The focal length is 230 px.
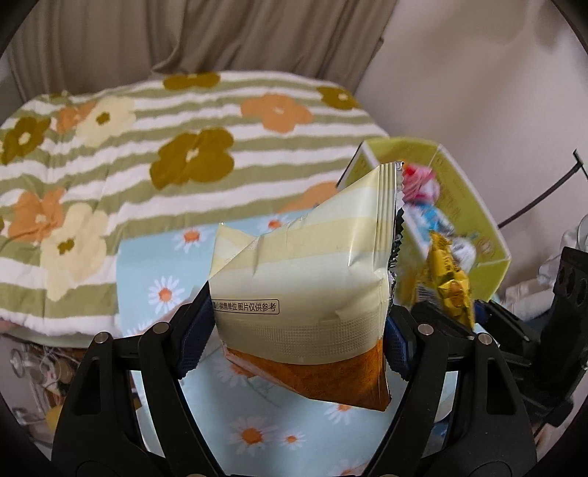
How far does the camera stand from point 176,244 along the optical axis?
0.298 m

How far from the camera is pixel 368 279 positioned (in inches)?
2.73

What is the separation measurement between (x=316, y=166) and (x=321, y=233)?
2.180 feet

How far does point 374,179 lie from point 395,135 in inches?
48.32

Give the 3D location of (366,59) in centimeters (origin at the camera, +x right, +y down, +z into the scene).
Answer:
(43.4, -99.1, 105.2)

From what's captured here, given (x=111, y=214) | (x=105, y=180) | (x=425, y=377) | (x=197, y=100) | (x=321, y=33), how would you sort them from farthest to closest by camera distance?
1. (x=321, y=33)
2. (x=197, y=100)
3. (x=105, y=180)
4. (x=111, y=214)
5. (x=425, y=377)

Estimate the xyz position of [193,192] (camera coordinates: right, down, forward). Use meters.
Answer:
(-0.261, -0.081, 0.545)

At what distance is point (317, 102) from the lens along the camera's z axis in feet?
3.101

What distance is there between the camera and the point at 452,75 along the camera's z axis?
2.155ft

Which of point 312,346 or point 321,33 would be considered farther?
point 321,33

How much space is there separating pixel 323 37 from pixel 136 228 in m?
1.308

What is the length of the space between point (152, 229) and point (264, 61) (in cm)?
110.8

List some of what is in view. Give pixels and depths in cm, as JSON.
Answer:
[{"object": "daisy-print cloth", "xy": [154, 268], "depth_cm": 26.5}, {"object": "striped floral blanket", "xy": [147, 147], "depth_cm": 58.1}, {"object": "cream-and-orange snack bag", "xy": [301, 294], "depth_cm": 7.4}]

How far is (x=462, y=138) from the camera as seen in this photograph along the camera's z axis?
72.6 cm

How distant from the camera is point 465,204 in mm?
384

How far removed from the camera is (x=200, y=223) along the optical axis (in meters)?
0.496

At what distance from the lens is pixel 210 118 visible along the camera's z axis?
0.717 metres

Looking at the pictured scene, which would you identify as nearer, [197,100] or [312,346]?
[312,346]
